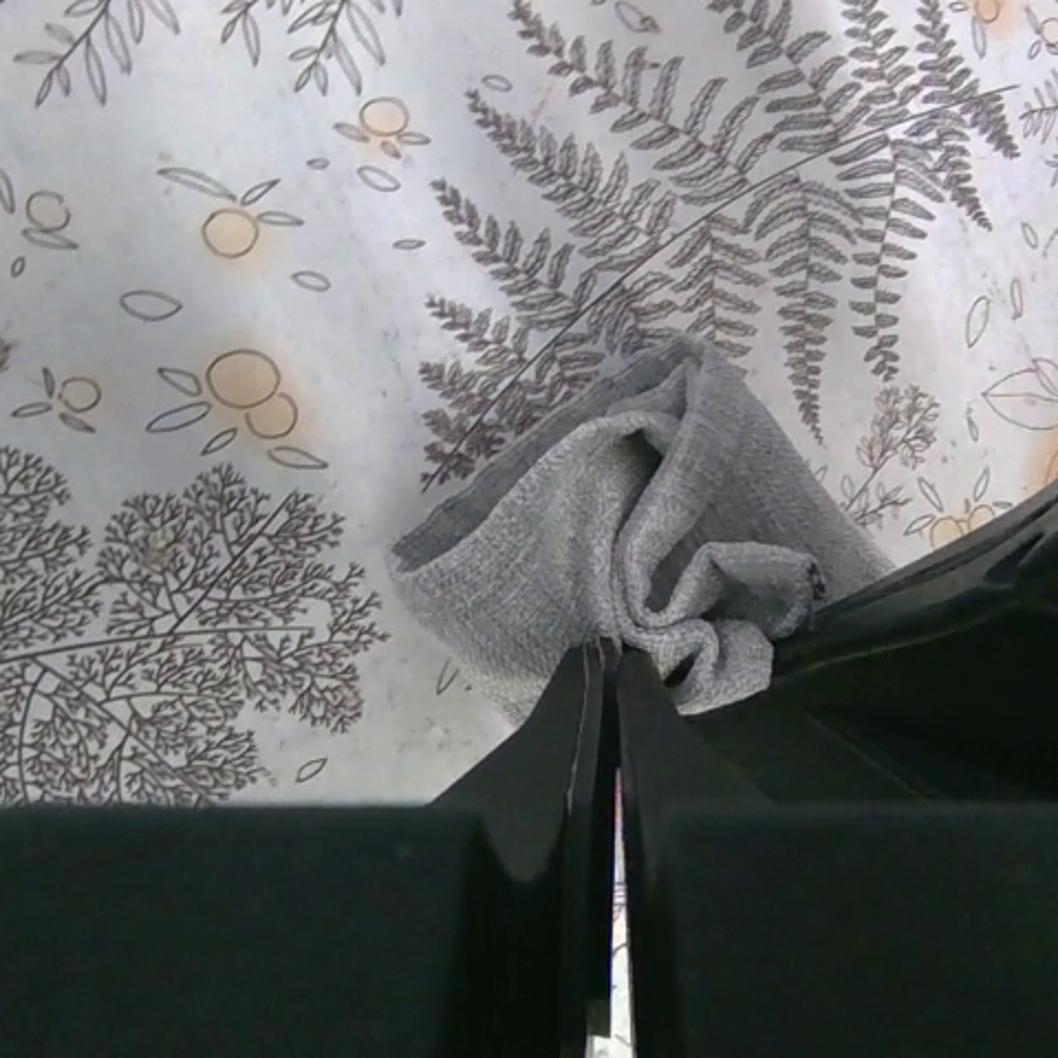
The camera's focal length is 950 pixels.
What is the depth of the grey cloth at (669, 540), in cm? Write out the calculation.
Real size ≈ 6.7 cm
Opposite edges: (481, 691), (789, 445)
Apparent size = sqrt((789 - 481)^2 + (691 - 445)^2) = 394 px
Distance from the camera = focal length * real size / apparent size = 950 * 6.7 / 394 = 16.2 cm
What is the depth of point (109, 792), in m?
0.152
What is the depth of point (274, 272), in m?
0.159
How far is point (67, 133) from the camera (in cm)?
14.7
